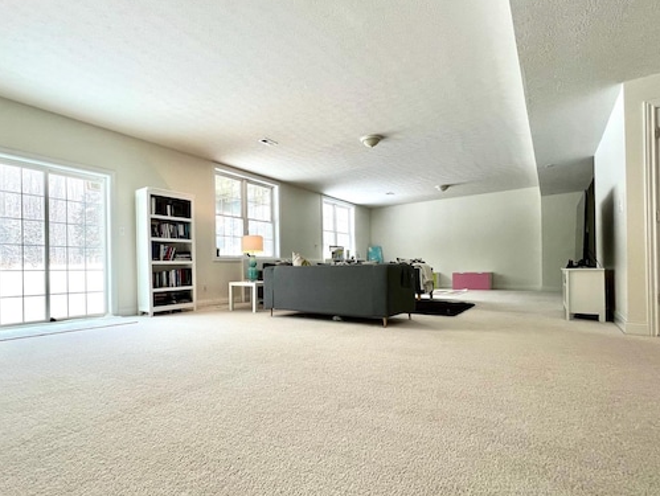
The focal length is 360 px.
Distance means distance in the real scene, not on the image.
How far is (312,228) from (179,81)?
5.48 meters

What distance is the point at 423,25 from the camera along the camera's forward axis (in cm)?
300

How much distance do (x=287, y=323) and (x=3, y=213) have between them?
3.47m

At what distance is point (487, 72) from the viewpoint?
3776 millimetres

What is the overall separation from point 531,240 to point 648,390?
27.3ft

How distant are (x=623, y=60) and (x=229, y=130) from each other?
4038 millimetres

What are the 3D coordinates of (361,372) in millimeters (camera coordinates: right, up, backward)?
(181, -760, -2195)

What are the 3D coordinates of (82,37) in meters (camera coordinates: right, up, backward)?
(-1.98, 1.67, -2.82)

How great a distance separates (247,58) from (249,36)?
32 cm

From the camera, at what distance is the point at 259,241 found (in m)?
5.92

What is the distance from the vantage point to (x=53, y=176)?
14.1 feet

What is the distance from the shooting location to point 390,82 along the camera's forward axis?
12.8 ft

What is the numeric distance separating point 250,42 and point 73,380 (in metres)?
2.83

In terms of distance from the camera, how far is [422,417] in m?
1.53

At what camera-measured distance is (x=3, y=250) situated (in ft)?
12.3

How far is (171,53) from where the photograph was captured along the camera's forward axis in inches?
123

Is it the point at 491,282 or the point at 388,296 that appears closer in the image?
the point at 388,296

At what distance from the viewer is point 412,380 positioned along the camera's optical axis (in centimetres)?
204

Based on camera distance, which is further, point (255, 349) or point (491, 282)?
point (491, 282)

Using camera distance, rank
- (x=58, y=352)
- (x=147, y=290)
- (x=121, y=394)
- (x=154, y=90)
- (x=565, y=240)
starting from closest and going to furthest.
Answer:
(x=121, y=394)
(x=58, y=352)
(x=154, y=90)
(x=147, y=290)
(x=565, y=240)

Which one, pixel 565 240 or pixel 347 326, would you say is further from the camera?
pixel 565 240

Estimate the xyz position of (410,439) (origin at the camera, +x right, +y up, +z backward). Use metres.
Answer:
(0.29, -0.70, -1.33)

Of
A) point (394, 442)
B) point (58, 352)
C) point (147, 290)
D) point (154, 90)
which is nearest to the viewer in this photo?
point (394, 442)
